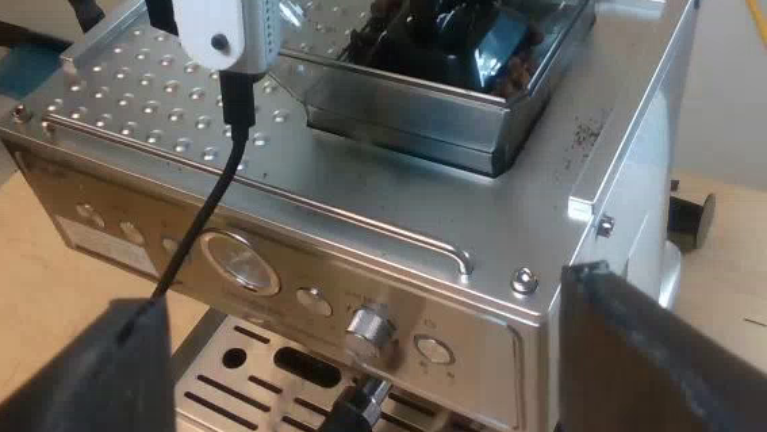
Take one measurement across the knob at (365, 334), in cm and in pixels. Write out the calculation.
Real span ≈ 1.9 cm
Edge pixels: (349, 323), (384, 347)
Apparent span = √((384 − 349)² + (347 − 323)²) = 42 px
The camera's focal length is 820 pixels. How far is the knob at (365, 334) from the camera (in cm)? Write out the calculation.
Distance = focal length × real span ÷ apparent span = 820 × 1.9 ÷ 42 = 37.1 cm
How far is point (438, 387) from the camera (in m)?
0.38
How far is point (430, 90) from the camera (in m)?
0.32
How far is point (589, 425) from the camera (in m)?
0.11
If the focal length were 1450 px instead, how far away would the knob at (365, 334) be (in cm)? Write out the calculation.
Distance = focal length × real span ÷ apparent span = 1450 × 1.9 ÷ 42 = 65.6 cm
